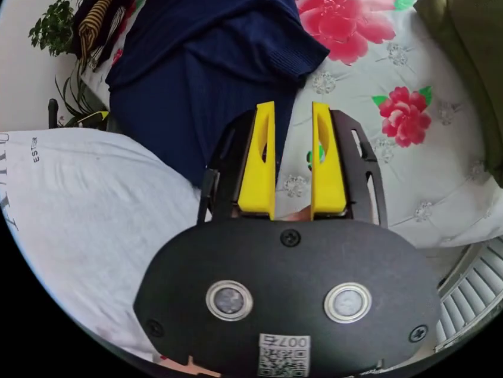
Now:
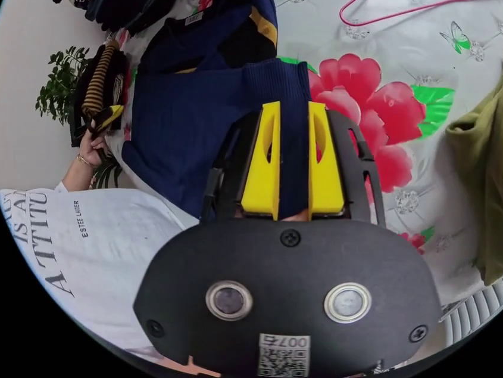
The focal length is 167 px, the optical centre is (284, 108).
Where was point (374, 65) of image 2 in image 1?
out of view
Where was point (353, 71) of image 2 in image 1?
out of view
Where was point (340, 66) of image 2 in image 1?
out of view
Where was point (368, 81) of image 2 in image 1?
out of view
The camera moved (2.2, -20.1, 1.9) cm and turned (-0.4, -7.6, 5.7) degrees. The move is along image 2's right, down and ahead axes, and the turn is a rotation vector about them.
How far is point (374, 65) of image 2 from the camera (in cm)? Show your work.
Same point in image 1: out of view, so can't triangulate
Depth ≈ 18.2 cm
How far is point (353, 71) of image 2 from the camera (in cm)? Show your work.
Same point in image 1: out of view, so can't triangulate
Depth ≈ 19.1 cm
